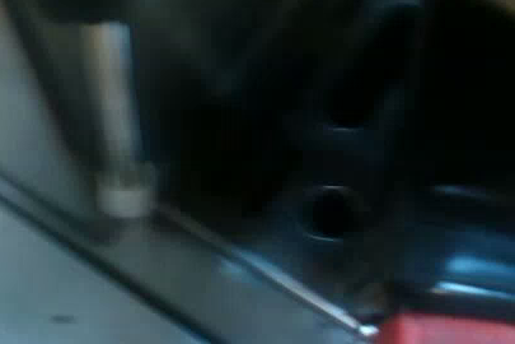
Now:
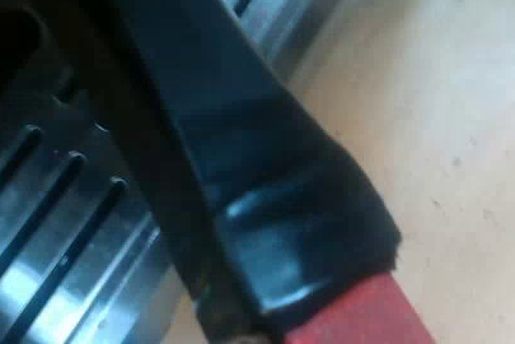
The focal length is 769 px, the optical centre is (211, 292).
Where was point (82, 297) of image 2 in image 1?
hidden
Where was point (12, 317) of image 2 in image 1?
hidden
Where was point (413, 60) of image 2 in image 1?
out of view
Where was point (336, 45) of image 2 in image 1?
out of view
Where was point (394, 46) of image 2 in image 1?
out of view
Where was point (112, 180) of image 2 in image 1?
hidden
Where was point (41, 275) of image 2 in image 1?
hidden
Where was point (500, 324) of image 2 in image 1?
out of view
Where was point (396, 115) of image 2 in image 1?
out of view
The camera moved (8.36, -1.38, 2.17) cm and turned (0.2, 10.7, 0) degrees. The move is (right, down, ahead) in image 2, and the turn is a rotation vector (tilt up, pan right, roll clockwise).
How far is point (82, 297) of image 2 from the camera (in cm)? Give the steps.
In image 1: hidden, so can't triangulate
Depth by eye: about 23.9 cm
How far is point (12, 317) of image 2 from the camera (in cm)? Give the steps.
In image 1: hidden, so can't triangulate
Depth by eye: about 23.3 cm
